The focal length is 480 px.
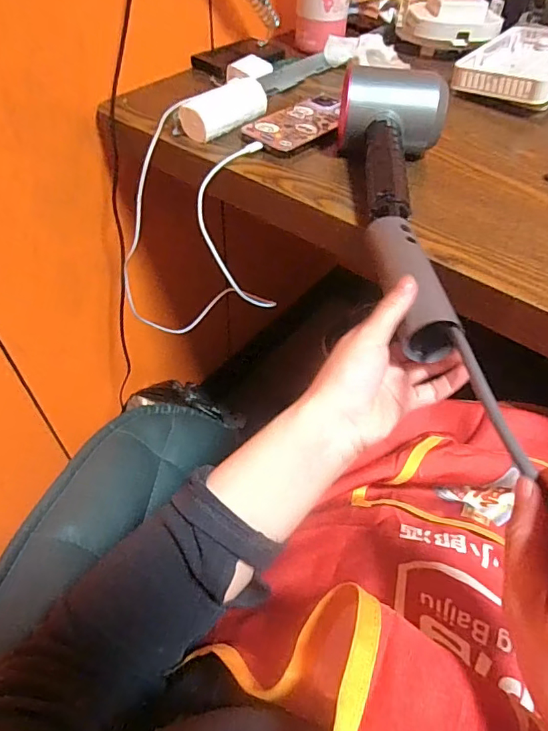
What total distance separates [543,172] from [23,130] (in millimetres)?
535

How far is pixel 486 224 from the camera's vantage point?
42.4 cm

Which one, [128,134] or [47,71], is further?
[128,134]

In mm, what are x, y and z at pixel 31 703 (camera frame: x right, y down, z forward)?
(-111, 155, 218)

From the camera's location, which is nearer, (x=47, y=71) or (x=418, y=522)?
(x=418, y=522)

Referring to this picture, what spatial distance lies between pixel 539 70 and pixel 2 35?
2.005 ft

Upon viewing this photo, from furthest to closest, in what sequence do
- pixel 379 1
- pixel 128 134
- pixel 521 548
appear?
pixel 379 1, pixel 128 134, pixel 521 548

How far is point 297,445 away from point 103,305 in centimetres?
52.7

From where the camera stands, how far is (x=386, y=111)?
17.67 inches

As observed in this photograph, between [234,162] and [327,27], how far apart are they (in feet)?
1.043

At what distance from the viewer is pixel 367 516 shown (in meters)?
0.351

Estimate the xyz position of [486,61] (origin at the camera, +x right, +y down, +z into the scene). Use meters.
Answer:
(0.279, -0.401, 0.626)

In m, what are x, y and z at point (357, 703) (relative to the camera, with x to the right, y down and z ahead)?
(0.028, 0.115, 0.162)

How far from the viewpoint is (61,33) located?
47.7 centimetres

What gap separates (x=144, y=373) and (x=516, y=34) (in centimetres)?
78.3

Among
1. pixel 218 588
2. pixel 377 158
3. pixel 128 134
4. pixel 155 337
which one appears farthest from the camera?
pixel 155 337

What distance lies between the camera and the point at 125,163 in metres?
0.552

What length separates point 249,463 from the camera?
28.2 cm

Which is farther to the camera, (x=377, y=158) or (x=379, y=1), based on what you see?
(x=379, y=1)

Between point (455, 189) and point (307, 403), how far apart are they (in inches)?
12.03

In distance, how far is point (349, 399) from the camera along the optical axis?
0.282 metres

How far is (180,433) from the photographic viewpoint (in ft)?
1.761

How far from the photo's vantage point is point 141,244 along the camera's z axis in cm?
70.2
